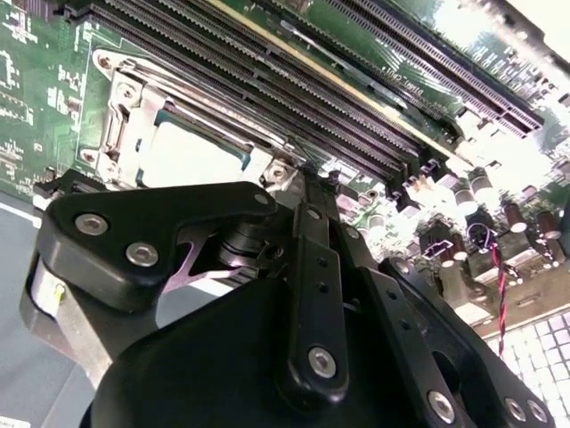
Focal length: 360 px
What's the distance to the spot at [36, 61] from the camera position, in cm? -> 14.2 cm.
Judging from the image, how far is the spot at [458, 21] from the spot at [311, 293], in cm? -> 9.8 cm.
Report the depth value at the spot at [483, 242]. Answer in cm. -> 15.5 cm.
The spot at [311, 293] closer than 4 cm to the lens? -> No.
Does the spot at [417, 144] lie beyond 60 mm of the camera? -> Yes.
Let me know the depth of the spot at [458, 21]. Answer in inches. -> 4.4 in.
